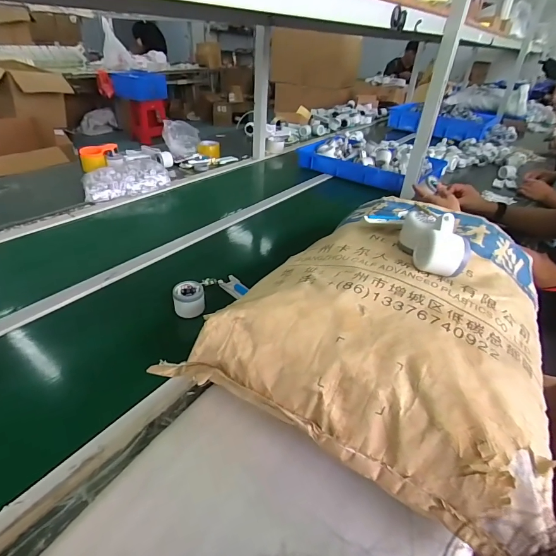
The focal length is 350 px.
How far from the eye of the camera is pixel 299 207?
166.2 cm

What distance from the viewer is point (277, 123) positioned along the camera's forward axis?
1.933 metres

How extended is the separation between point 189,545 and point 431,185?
100.5cm

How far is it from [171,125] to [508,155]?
1.601 m

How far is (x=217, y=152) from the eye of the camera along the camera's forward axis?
4.997ft

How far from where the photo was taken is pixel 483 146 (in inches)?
67.07

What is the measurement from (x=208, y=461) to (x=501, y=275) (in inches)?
19.59

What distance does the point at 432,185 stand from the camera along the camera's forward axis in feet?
3.354

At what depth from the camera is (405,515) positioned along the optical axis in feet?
1.366

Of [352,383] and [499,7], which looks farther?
[499,7]

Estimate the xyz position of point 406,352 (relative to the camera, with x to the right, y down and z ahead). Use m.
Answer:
(0.138, 0.080, 0.378)

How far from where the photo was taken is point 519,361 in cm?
40.8

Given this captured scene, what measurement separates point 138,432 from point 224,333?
0.612 ft

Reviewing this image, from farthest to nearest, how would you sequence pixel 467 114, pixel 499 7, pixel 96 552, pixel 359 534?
pixel 467 114 → pixel 499 7 → pixel 359 534 → pixel 96 552

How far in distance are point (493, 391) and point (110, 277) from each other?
737 mm

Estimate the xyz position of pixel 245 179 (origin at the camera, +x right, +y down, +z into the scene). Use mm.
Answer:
(-153, -464, 1654)

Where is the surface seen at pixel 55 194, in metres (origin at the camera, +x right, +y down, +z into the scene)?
(-0.815, -0.307, 1.295)

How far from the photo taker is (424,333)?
393mm

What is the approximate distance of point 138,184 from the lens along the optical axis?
1131 millimetres

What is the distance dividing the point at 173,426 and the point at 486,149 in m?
1.858

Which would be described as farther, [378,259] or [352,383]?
[378,259]

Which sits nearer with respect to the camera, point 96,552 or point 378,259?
point 96,552

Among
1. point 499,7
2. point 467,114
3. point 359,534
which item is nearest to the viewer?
point 359,534
